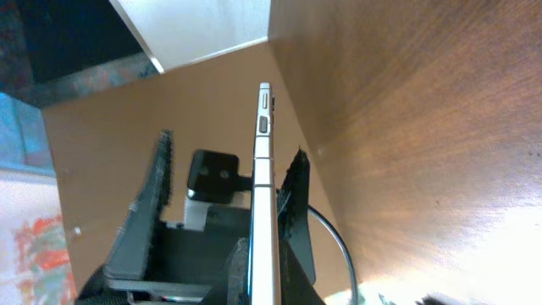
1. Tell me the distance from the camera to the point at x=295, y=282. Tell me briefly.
6.4 cm.
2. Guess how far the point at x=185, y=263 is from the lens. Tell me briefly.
16.6 cm or so.
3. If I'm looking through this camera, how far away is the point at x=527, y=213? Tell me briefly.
Estimated at 23.8 cm.
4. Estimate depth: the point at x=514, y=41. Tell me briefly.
Its depth is about 20.5 cm.
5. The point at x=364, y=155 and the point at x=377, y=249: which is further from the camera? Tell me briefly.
The point at x=377, y=249 is more distant.
